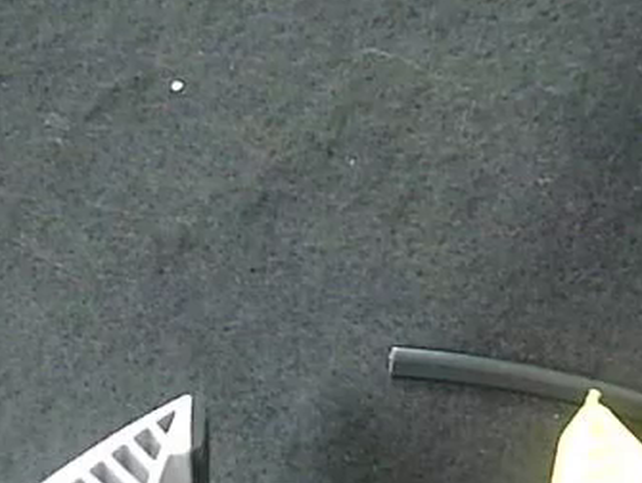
Query: closest to cam between the spot at pixel (359, 355) and the spot at pixel (29, 169)?
Result: spot at pixel (359, 355)
Query: Roughly how far is the spot at pixel (29, 169) from the spot at pixel (215, 238) in the actual scene, in millimetres? Number only.
Result: 55
Query: The spot at pixel (315, 129) is how far from the camera, in millimetres? Number only.
Result: 196
